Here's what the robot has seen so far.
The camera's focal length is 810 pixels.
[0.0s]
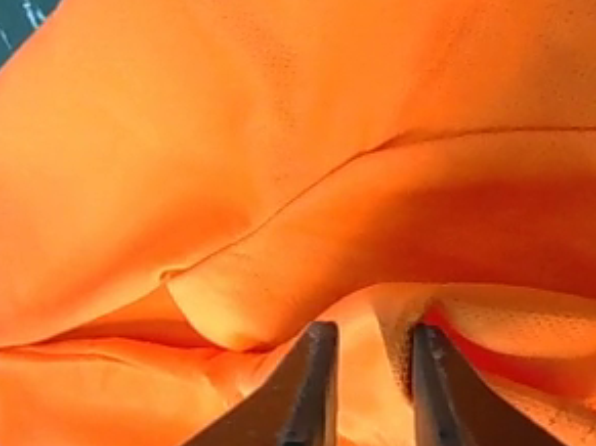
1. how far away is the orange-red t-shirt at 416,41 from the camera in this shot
Approximately 177mm.
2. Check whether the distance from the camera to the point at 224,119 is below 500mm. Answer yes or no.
yes
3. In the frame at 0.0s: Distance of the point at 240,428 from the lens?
Approximately 94mm.
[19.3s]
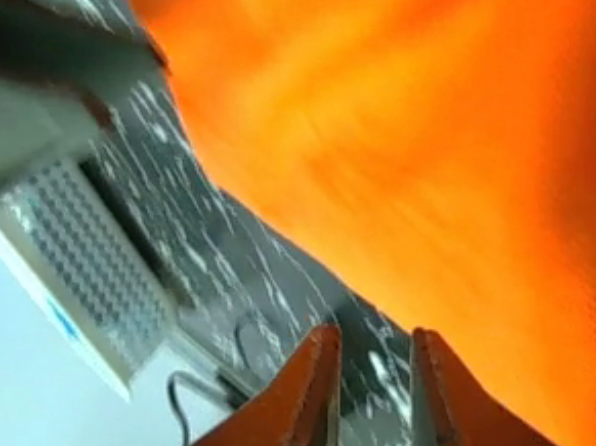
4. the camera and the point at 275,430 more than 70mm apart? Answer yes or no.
yes
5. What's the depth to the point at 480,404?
About 100mm from the camera.
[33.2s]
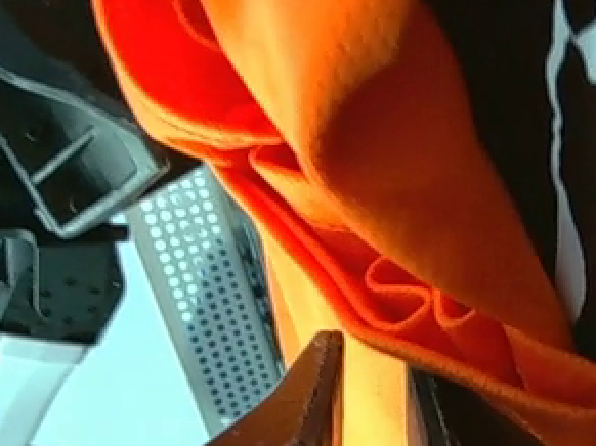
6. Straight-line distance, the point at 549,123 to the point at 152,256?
Around 626mm, point to point.
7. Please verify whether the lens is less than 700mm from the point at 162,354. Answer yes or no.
no
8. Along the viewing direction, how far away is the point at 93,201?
Its depth is about 295mm.
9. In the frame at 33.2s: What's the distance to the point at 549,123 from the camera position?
83mm from the camera.
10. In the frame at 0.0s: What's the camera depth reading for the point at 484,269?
194mm.
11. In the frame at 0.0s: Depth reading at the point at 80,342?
That's 400mm.
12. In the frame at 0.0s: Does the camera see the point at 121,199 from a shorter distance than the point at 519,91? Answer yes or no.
no
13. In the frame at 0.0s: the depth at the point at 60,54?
Around 264mm.
